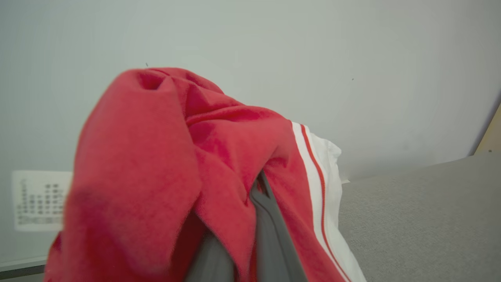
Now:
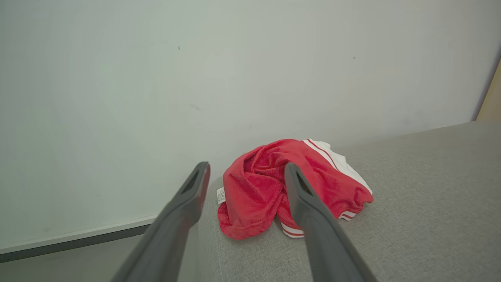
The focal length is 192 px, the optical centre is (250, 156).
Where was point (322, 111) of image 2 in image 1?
[340, 136]
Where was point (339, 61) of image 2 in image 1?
[362, 81]
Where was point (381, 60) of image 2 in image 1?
[413, 79]
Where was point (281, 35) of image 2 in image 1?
[293, 51]
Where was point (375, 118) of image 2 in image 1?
[403, 143]
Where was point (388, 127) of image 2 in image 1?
[416, 153]
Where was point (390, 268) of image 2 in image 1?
out of view
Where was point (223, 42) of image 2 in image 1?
[224, 62]
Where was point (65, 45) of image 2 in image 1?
[45, 69]
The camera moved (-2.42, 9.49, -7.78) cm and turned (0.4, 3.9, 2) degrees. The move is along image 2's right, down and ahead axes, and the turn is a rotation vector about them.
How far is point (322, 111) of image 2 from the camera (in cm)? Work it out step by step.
Same point in image 1: (340, 136)
Lens distortion: small
Corrected for the turn = (340, 136) rotated by (-0.4, -3.9, -2) degrees = (324, 135)
Shift in y = 135 - 111 = 24 px
Pixels from centre = 135 - 156 = -21 px
Depth = (focal length * move down - pixels from centre * move ahead) / shift = (192 * 9.49 - (-21) * (-7.78)) / 24 = (1822.08 - 163.38) / 24 = 1658.7 / 24 = 69.1 cm
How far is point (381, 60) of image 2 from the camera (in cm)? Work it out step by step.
Same point in image 1: (413, 79)
Lens distortion: too large to triangulate
Depth ≈ 64.4 cm
